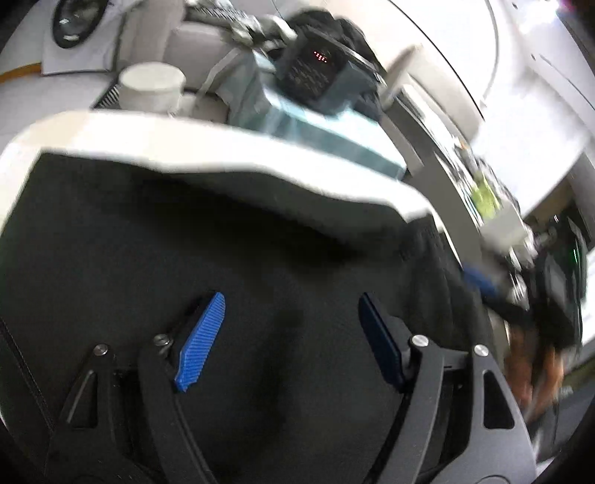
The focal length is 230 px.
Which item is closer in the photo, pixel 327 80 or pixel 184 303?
pixel 184 303

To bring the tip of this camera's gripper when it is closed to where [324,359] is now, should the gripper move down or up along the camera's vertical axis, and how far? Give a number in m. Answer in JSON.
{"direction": "down", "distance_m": 0.047}

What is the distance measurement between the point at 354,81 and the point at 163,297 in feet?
2.518

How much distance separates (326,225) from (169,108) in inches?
41.98

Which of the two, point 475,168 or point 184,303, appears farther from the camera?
point 475,168

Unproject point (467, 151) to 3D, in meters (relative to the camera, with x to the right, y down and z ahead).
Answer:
(2.205, -1.065, 2.126)

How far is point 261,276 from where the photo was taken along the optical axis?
15.3 centimetres

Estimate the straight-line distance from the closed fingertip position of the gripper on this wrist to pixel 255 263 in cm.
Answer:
3.9

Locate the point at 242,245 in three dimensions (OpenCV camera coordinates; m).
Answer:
(-0.033, 0.006, 0.157)

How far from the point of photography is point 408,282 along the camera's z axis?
0.674 ft

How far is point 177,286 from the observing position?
4.81 inches

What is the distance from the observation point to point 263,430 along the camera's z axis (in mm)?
97

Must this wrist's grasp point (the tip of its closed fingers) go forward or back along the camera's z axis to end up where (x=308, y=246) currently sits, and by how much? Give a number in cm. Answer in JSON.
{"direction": "forward", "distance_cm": 4.9}

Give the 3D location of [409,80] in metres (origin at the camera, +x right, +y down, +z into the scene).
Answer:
(1.186, -1.568, 1.713)

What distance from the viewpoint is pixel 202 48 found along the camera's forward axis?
2.860 feet

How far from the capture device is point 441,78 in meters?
1.667

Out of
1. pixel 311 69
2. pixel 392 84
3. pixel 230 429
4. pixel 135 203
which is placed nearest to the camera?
pixel 230 429

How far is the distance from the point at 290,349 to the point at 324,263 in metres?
0.073

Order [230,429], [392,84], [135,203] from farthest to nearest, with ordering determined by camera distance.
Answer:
[392,84], [135,203], [230,429]

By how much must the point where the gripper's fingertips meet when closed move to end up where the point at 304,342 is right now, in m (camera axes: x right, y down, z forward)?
(0.008, 0.034, 0.009)

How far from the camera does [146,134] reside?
0.171 meters

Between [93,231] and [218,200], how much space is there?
9.1 cm

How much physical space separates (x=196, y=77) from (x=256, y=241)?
1.350 metres

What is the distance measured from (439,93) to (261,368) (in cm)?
289.8

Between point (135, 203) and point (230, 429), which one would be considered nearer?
point (230, 429)

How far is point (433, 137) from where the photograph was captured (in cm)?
165.2

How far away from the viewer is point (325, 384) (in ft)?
0.418
